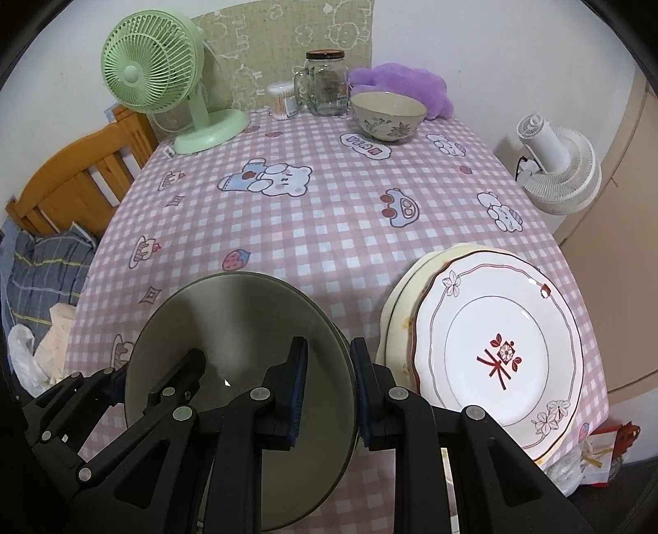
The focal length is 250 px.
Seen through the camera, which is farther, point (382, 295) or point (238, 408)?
point (382, 295)

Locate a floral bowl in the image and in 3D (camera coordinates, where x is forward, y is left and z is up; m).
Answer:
(389, 115), at (0.294, -0.088, 0.235)

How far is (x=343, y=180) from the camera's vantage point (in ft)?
1.037

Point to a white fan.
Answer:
[559, 173]

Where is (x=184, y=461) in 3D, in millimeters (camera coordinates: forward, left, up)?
(47, 38, -48)

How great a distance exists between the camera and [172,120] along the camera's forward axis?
17.98 inches

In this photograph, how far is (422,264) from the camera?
0.201 meters

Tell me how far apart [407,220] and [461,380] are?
184 mm

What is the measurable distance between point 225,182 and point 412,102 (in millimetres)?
338

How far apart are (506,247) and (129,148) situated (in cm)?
83.1

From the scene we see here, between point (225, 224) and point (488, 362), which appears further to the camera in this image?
point (225, 224)

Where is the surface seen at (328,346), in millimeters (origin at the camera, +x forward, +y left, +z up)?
(103, -1, -27)

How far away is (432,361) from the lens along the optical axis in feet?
0.498

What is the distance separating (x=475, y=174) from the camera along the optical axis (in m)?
0.332

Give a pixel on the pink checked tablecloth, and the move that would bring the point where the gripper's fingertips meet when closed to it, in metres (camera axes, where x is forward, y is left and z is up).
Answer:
[321, 229], offset (0.143, 0.007, 0.093)

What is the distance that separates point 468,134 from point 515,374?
0.483 metres

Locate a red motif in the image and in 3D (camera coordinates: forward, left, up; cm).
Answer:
(501,354), at (16.9, -14.6, -6.1)

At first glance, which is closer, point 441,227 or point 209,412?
point 209,412

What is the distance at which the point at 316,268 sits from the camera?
0.809 feet

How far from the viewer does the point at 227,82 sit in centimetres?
40.9

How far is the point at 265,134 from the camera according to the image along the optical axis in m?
0.398
